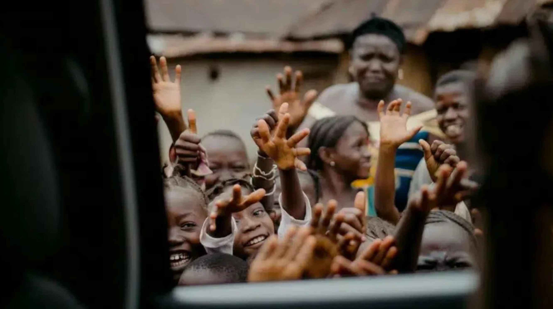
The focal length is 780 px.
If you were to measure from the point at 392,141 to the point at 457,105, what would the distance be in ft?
1.72

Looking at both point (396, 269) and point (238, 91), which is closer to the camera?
point (396, 269)

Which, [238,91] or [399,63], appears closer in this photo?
[399,63]

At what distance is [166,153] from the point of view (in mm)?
2031

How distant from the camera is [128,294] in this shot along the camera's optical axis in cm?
152

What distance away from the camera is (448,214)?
183 centimetres

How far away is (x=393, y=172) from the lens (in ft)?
7.21

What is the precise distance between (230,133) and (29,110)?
64.5 inches

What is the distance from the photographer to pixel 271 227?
218cm

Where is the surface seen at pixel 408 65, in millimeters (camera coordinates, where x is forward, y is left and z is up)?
(5230, -883, 602)

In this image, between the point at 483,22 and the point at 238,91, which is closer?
the point at 483,22

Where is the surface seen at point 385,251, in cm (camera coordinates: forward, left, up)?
(172, -24, -22)

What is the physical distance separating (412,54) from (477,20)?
1.67 ft

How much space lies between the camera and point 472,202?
124 centimetres

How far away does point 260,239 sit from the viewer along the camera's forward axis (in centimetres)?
212

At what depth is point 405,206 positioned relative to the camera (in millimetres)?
1918

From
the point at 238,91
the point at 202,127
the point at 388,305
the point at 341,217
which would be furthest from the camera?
the point at 238,91

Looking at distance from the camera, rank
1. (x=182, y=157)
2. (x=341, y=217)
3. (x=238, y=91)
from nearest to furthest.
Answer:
(x=341, y=217)
(x=182, y=157)
(x=238, y=91)

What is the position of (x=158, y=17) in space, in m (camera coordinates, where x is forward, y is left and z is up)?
(6.79, 1.03, 1.19)

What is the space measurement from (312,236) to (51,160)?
0.61 m

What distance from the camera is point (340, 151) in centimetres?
274

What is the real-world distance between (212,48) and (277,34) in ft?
2.05

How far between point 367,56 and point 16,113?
2179 mm
